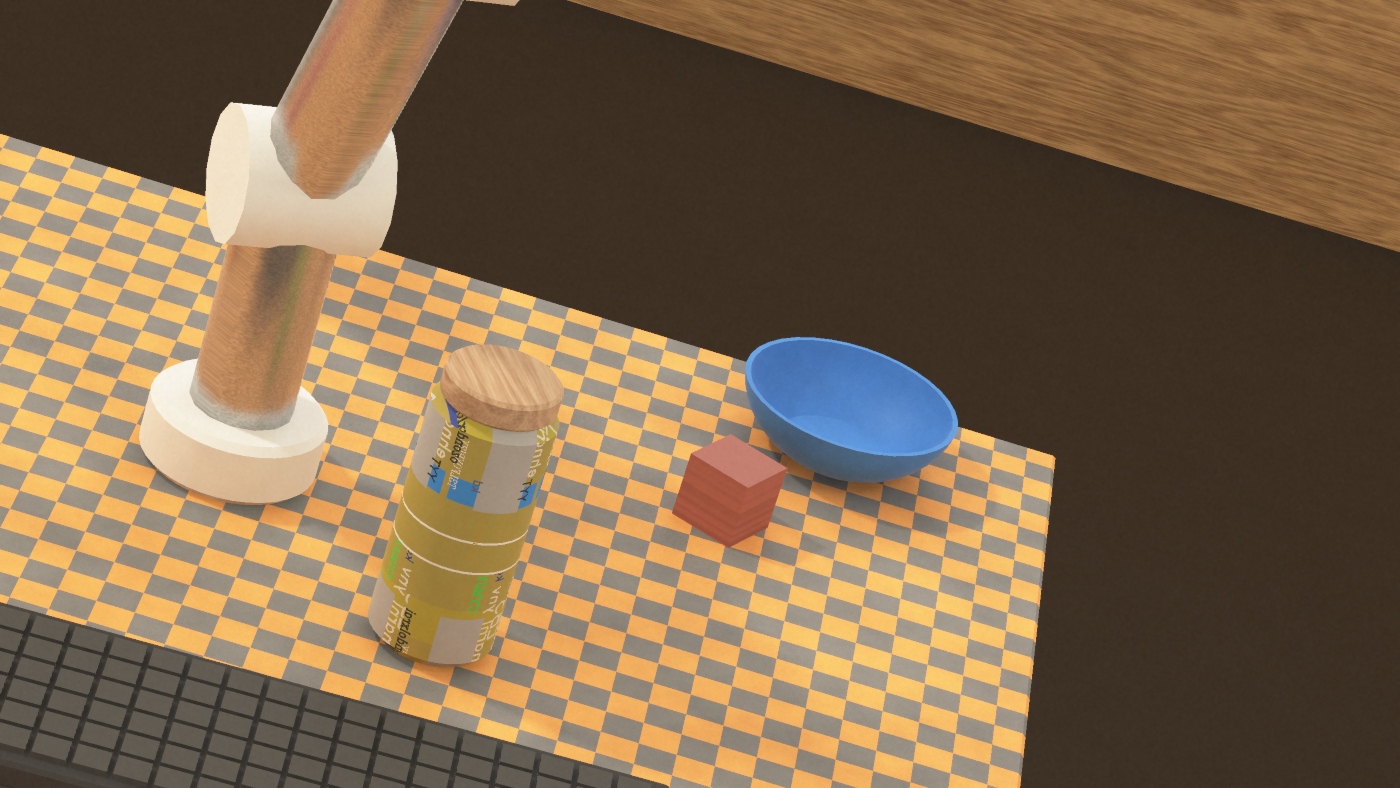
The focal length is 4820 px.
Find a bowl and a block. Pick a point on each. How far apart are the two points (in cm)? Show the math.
Bowl: pixel (847, 409), depth: about 269.1 cm
Block: pixel (729, 490), depth: about 252.8 cm
Gap across the image: about 7.9 cm
Depth gap = 269.1 - 252.8 = 16.3 cm
Distance = sqrt(gap across the image^2 + depth gap^2) = sqrt(7.9^2 + 16.3^2) = 18.1 cm
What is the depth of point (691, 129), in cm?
511.1
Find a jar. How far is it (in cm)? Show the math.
Pixel: (466, 505)
Opposite edges: (419, 662), (513, 349)
Size in the image = sqrt((513 - 419)^2 + (662 - 349)^2) = 327 px
Real size: about 16.1 cm
Distance = focal length * real size / size in the image = 4820 * 16.1 / 327 = 237.3 cm
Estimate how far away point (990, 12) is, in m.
5.263
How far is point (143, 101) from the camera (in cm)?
481.5
